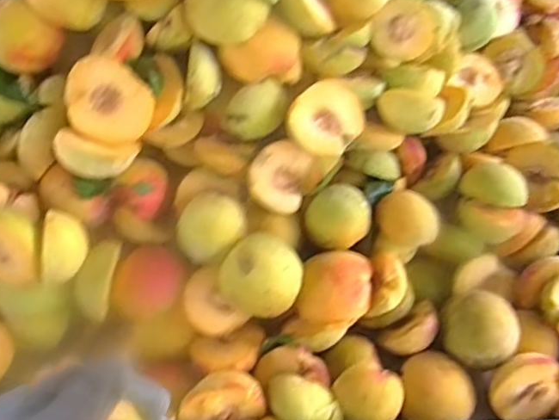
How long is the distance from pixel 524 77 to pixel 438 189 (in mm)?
166

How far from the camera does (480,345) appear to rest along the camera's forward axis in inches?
17.85

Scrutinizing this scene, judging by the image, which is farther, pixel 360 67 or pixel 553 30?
pixel 553 30

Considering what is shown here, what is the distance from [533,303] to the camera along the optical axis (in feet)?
1.63

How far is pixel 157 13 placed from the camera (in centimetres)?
46.1

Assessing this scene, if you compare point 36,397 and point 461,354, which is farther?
point 461,354

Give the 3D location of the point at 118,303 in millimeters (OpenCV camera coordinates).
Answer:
(-145, 84, 492)

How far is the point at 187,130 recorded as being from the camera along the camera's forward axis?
0.49m

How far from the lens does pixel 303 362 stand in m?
0.45

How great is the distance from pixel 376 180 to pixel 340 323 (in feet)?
0.48

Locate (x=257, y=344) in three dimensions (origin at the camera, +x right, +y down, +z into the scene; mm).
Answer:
(-19, 114, 464)

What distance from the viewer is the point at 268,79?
471 millimetres

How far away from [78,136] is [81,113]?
20 millimetres

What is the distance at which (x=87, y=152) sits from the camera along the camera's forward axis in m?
0.44

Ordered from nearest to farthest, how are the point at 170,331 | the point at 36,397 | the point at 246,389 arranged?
the point at 36,397 < the point at 246,389 < the point at 170,331

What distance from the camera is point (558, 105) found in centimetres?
58.6

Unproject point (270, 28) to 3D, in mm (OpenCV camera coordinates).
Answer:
(-8, -157, 456)

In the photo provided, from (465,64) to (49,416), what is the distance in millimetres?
493

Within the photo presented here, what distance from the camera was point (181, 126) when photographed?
0.49 meters

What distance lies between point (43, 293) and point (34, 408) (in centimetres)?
17.4

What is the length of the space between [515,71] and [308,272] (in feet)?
1.06

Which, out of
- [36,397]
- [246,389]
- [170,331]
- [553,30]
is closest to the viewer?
[36,397]

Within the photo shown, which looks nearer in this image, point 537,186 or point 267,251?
point 267,251
